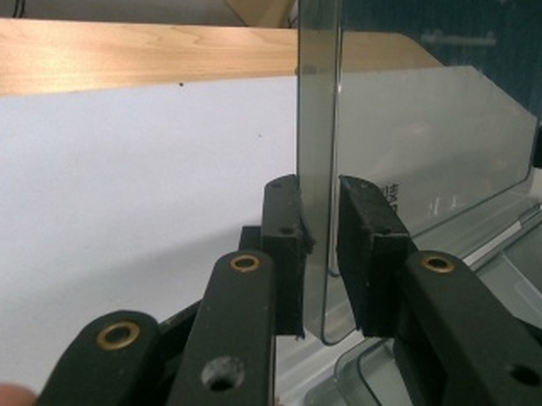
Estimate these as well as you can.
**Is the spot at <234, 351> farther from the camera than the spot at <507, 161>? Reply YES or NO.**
NO.

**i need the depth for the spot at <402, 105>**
5.5 inches.

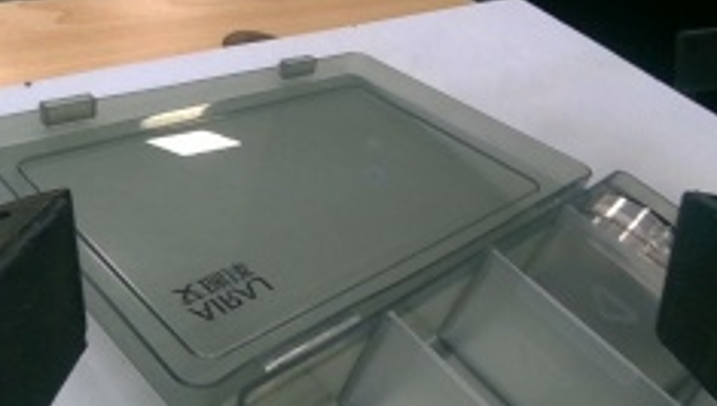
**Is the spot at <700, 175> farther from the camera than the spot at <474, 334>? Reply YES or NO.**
YES.

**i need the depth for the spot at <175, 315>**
6.8 inches.

